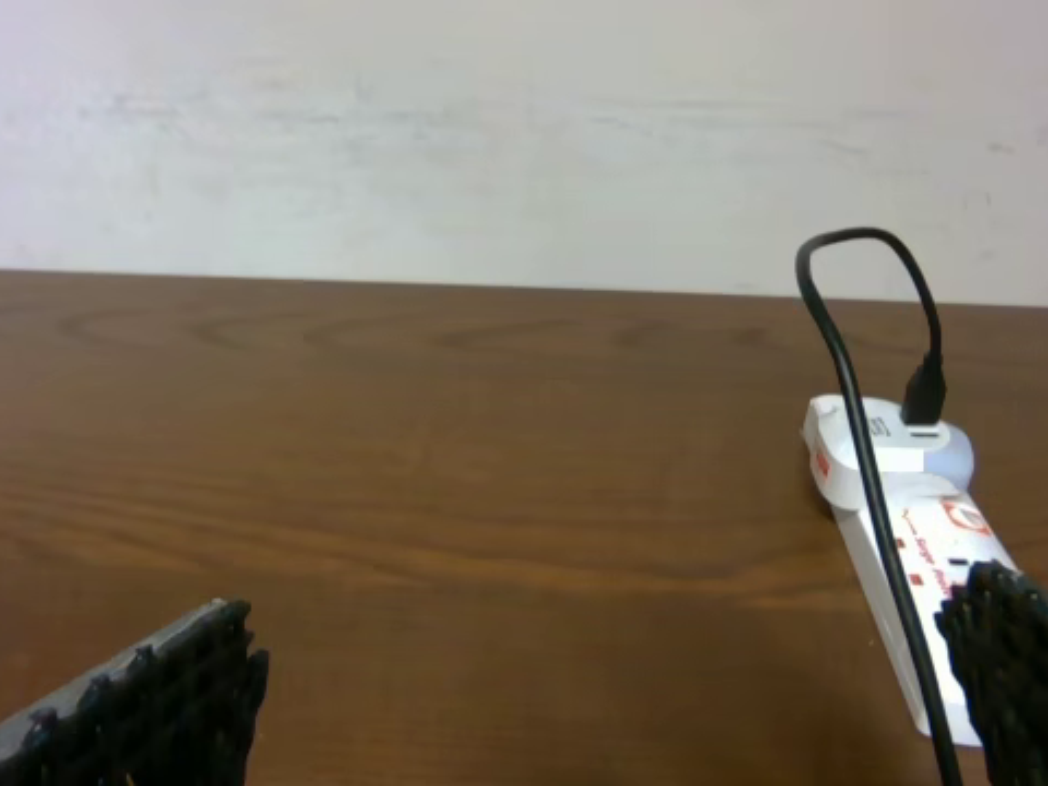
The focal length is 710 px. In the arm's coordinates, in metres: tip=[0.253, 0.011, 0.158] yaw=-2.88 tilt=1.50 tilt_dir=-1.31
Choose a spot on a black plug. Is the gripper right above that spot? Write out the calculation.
Black plug: at (926, 405)
Going straight down, the gripper lands: below the image
Error right in the image ≈ 0.169 m
Error up in the image ≈ 0.224 m
Image right, in the arm's axes = (cos(yaw), sin(yaw)) = (cos(-2.88), sin(-2.88)) = (-0.966, -0.259)
Image up, in the arm's axes = (-sin(yaw), cos(yaw)) = (0.259, -0.966)
Move = error right × image right + error up × image up = 0.169 × (-0.966, -0.259) + 0.224 × (0.259, -0.966) = (-0.105, -0.260) m
New position = tip + move = (0.253, 0.011) + (-0.105, -0.260) = (0.148, -0.249) m
Length of the move = √((-0.105)² + (-0.260)²) = 0.280 m
Lined up (within 0.02 m)? 0.280 ≥ 0.02, so no
